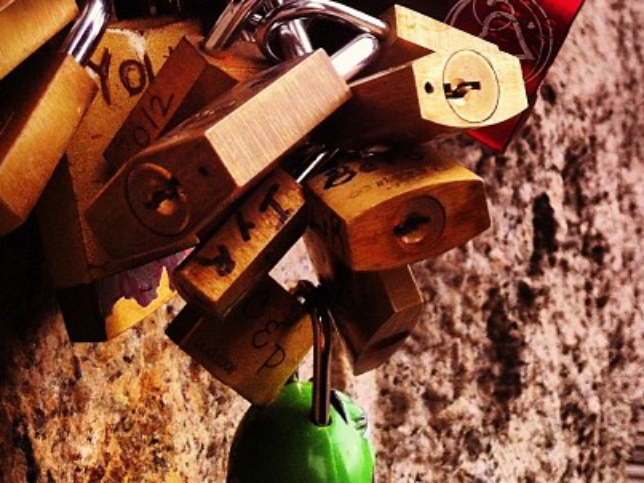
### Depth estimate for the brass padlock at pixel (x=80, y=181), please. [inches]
12.8 in

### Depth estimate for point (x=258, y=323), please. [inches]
14.0 in

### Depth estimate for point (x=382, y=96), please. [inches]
12.6 in

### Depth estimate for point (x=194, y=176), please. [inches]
11.6 in

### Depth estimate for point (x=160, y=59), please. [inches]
13.4 in

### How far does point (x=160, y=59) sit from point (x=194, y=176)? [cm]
5.0 cm

